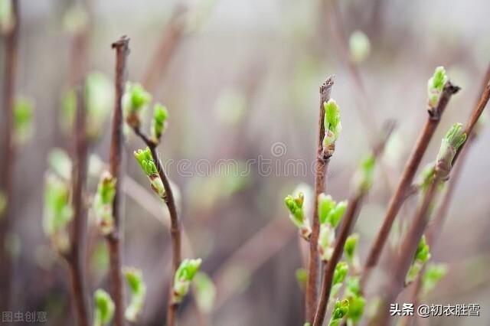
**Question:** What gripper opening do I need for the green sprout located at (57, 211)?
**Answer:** Somewhere near 0.9 centimeters.

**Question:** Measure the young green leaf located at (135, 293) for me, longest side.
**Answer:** around 1.7 centimeters

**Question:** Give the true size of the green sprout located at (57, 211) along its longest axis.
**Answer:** Around 2.5 centimeters, longest side.

